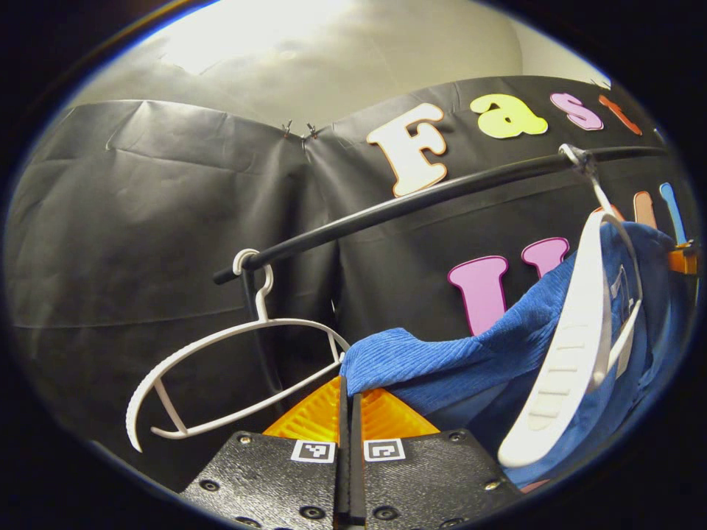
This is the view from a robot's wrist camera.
The distance from the camera to point (281, 341) is 18.0 in.
Seen from the camera, point (378, 172) lies at a depth of 27.4 in.
The estimated depth of point (194, 315) from the camera is 12.2 in.
In camera coordinates, point (468, 310) has a depth of 21.7 in.
Point (216, 312) appears at a camera distance of 13.5 in.
The distance from point (468, 310) to point (268, 216) is 22.8 in.
Judging by eye, point (268, 216) is 21.7 in from the camera.
